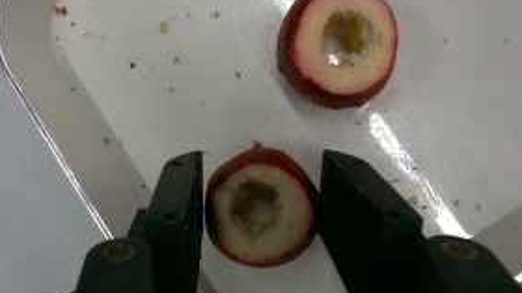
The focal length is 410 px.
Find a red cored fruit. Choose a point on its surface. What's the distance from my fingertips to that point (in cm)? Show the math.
Where the fingertips would meet: pixel (258, 185), depth ≈ 11.2 cm
Red cored fruit: pixel (338, 30), depth ≈ 10.1 cm
Forward = object depth - fingertip depth = 10.1 - 11.2 = -1.1 cm
Right of the fingertips ≈ 1.9 cm
Down from the fingertips ≈ -3.9 cm
Total distance = √(forward² + right² + down²) = √((-1.1)² + 1.9² + (-3.9)²) = 4.5 cm
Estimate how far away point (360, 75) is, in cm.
9.6
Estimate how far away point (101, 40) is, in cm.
13.0
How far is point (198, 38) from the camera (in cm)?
12.4
